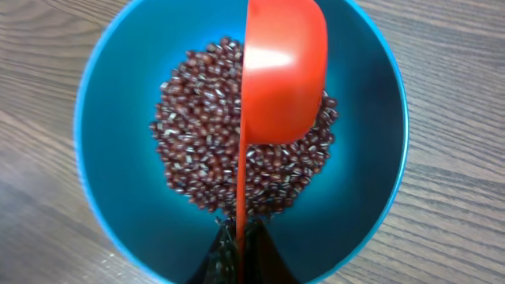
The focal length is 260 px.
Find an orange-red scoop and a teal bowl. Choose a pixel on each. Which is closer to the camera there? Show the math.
Orange-red scoop: pixel (286, 35), depth ≈ 9.4 cm
Teal bowl: pixel (162, 232), depth ≈ 15.2 cm
Compare the depths: 9.4 < 15.2
Closer: orange-red scoop
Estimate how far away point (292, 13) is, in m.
0.095
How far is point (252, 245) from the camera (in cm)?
7.3
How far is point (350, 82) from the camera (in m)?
0.149
